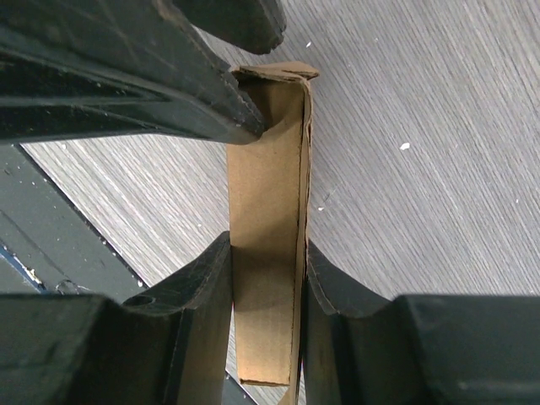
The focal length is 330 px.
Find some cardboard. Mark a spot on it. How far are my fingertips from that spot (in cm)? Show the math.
Where the fingertips would meet: at (265, 242), depth: about 14.9 cm
Cardboard: at (268, 169), depth: about 11.0 cm
Forward = object depth - fingertip depth = 11.0 - 14.9 = -3.9 cm
Right of the fingertips: about 0.2 cm
Down from the fingertips: about -2.9 cm
Total distance = sqrt(forward^2 + right^2 + down^2) = sqrt((-3.9)^2 + 0.2^2 + (-2.9)^2) = 4.9 cm
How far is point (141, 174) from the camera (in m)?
0.201
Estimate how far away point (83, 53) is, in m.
0.039
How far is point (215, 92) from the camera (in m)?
0.067
